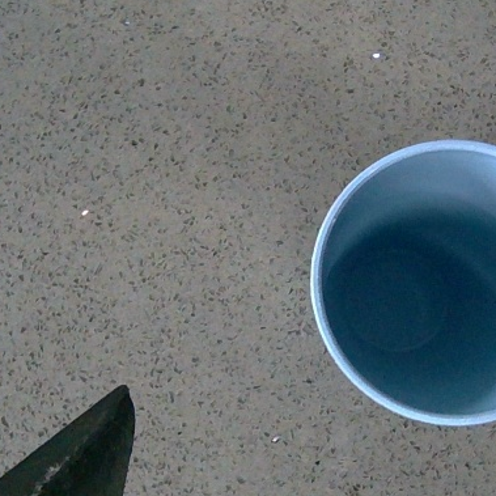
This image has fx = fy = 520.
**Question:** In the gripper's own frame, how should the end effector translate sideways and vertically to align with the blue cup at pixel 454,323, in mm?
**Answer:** right by 63, then down by 59

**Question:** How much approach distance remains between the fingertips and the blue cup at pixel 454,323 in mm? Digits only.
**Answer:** 120

